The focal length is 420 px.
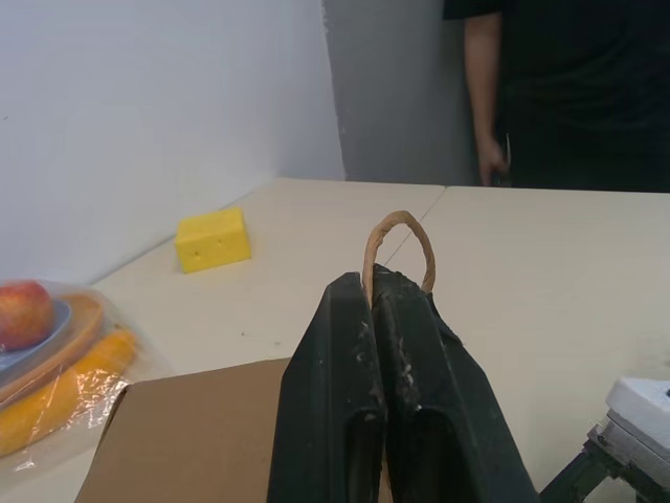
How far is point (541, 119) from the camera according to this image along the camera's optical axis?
887 millimetres

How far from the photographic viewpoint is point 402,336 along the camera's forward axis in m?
0.067

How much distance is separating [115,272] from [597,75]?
984 millimetres

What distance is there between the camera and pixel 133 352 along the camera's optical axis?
0.452 metres

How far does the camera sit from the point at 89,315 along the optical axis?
477mm

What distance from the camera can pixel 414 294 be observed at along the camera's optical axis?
0.077m

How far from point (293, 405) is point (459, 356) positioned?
26mm

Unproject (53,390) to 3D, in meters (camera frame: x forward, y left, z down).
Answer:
(0.380, 0.254, 0.125)

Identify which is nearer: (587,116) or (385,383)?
(385,383)

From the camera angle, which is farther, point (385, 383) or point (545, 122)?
point (545, 122)

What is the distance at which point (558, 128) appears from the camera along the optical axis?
88.1cm

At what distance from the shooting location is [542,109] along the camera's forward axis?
0.881 meters

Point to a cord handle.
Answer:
(397, 242)

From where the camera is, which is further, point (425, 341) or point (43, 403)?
point (43, 403)

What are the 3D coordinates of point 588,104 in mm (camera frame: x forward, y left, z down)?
(855, -525, -307)

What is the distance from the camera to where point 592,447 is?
7.38 inches

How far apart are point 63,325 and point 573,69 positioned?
98.5 cm

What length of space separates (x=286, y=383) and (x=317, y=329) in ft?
0.035
